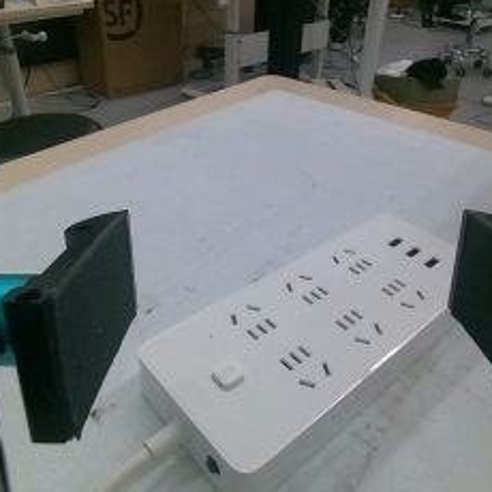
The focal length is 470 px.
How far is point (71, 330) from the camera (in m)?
0.075
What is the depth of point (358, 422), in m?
0.236
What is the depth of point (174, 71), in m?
2.814
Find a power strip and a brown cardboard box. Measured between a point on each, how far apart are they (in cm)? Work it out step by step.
Power strip: pixel (272, 366), depth: about 22.6 cm
Brown cardboard box: pixel (127, 31), depth: about 246.3 cm
Difference in the image plane: about 133.8 cm
Depth difference = 246.3 - 22.6 = 223.7 cm
Straight-line distance = sqrt(difference in the image plane^2 + depth difference^2) = sqrt(133.8^2 + 223.7^2) = 260.7 cm
